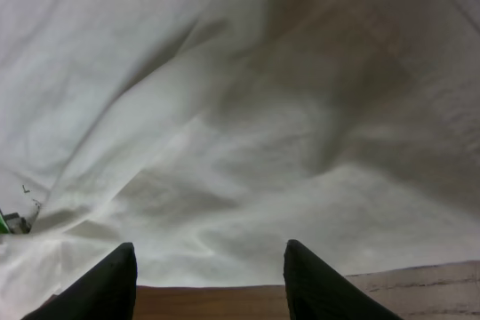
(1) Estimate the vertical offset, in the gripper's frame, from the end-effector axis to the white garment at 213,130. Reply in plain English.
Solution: In the gripper frame, the white garment at 213,130's up/down displacement from the approach line is 2.5 centimetres up.
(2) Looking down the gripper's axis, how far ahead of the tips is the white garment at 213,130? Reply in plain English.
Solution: The forward offset of the white garment at 213,130 from the gripper's fingertips along the gripper's axis is 6.4 centimetres.
